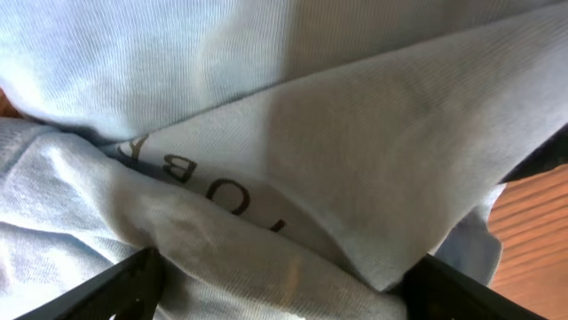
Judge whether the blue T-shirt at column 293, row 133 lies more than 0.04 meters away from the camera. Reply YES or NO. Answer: YES
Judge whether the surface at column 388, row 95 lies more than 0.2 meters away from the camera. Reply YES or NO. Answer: NO
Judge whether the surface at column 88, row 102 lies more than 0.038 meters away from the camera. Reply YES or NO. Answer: YES
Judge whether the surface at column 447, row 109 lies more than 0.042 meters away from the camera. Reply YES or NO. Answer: YES
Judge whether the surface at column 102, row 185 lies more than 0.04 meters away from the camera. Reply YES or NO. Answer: YES
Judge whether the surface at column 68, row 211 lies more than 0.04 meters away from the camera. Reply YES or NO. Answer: YES
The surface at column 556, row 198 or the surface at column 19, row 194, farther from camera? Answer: the surface at column 556, row 198
